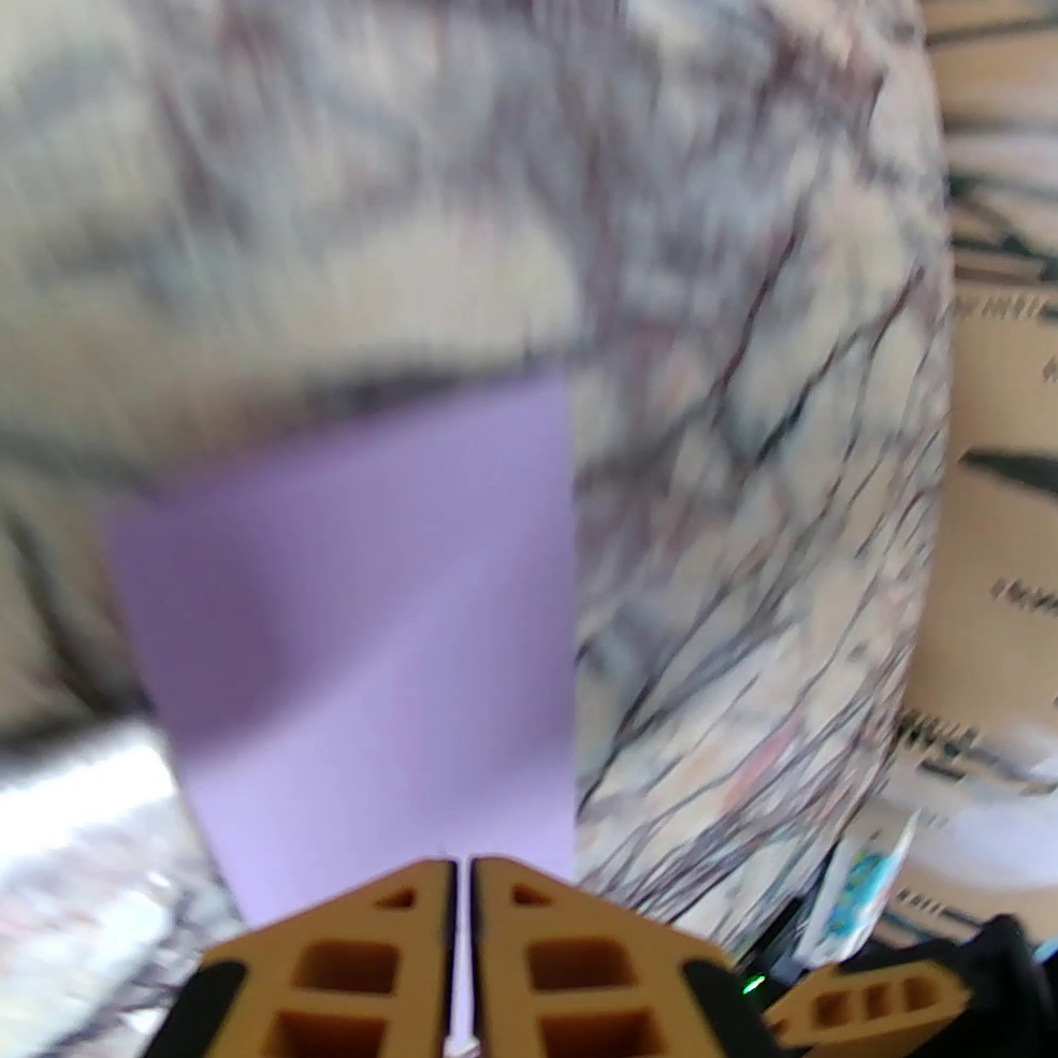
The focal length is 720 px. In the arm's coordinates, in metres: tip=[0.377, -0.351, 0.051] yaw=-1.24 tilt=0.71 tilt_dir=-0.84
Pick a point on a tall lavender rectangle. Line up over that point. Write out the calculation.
Tall lavender rectangle: pixel (380, 625)
Going straight down, the gripper lands at: (283, 744)
Error right in the image ≈ 0.021 m
Error up in the image ≈ 0.019 m
Image right, in the arm's axes = (cos(yaw), sin(yaw)) = (cos(-1.24), sin(-1.24)) = (0.325, -0.946)
Image up, in the arm's axes = (-sin(yaw), cos(yaw)) = (0.946, 0.325)
Move = error right × image right + error up × image up = 0.021 × (0.325, -0.946) + 0.019 × (0.946, 0.325) = (0.025, -0.014) m
New position = tip + move = (0.377, -0.351) + (0.025, -0.014) = (0.402, -0.365) m
Distance to move = √(0.025² + (-0.014)²) = 0.029 m
Already lined up (within 0.02 m)? 0.029 ≥ 0.02, so no
